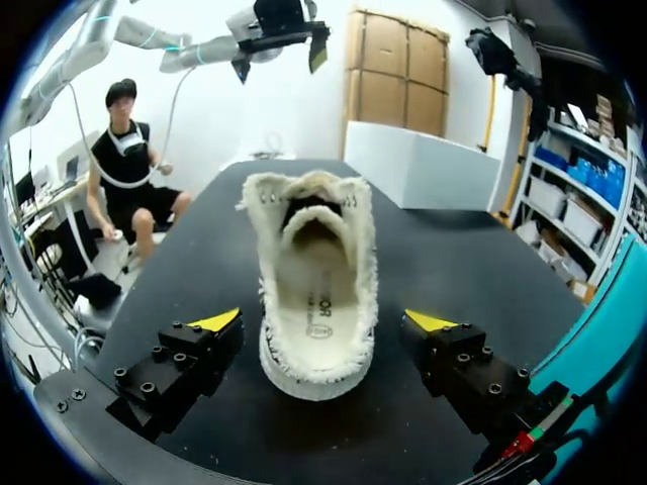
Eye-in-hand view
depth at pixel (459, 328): 7.2 cm
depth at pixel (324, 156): 144.8 cm
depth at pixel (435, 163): 33.5 cm
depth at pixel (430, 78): 110.1 cm
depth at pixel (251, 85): 110.8 cm
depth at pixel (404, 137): 33.3 cm
